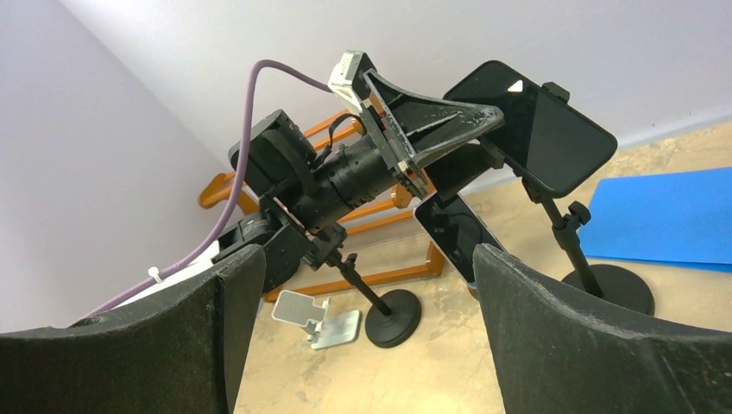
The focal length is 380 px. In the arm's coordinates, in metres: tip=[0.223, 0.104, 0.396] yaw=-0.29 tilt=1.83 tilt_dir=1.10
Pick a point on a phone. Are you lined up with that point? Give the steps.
Phone: at (555, 146)
Where the gripper would land, going straight down: below the image
Offset right in the image ≈ 0.110 m
Offset up in the image ≈ 0.179 m
Image right, in the arm's axes = (cos(yaw), sin(yaw)) = (cos(-0.29), sin(-0.29)) = (0.958, -0.286)
Image up, in the arm's axes = (-sin(yaw), cos(yaw)) = (0.286, 0.958)
Move = offset right * image right + offset up * image up = 0.110 * (0.958, -0.286) + 0.179 * (0.286, 0.958) = (0.157, 0.140) m
Goal = tip + move = (0.223, 0.104) + (0.157, 0.140) = (0.380, 0.244) m
Distance to move = sqrt(0.157^2 + 0.140^2) = 0.210 m
Lined up (within 0.02 m)? 0.210 >= 0.02, so no
